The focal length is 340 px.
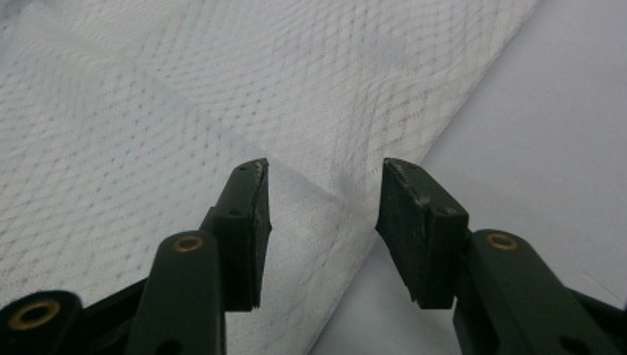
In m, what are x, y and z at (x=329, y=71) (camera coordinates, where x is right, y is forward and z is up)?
(0.007, 0.158, 0.049)

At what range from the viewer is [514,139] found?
131 millimetres

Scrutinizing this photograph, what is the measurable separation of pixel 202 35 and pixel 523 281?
0.597 feet

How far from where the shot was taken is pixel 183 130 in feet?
0.518

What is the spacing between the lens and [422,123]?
5.48 inches

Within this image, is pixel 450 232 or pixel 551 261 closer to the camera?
pixel 450 232

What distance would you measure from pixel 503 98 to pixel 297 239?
9.9cm

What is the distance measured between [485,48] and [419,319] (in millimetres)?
116

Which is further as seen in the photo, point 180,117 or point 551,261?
point 180,117

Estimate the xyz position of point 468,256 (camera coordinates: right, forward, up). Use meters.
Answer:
(0.030, 0.067, -0.015)

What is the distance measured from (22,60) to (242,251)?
0.220 m

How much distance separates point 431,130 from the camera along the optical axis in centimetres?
13.7

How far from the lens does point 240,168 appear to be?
9.8 cm

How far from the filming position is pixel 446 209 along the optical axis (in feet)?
0.233

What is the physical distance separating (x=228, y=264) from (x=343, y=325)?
0.058 meters

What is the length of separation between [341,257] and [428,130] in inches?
2.41

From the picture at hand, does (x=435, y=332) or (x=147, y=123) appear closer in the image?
(x=435, y=332)

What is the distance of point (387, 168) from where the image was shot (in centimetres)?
9.3

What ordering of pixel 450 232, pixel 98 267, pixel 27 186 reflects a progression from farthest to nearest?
pixel 27 186, pixel 98 267, pixel 450 232

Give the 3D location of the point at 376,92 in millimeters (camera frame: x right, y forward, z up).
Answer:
(27, 149, 37)

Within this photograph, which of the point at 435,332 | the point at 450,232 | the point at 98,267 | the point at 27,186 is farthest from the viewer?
the point at 27,186

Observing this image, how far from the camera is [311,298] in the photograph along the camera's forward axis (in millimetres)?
119

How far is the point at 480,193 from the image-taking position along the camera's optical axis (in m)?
0.124
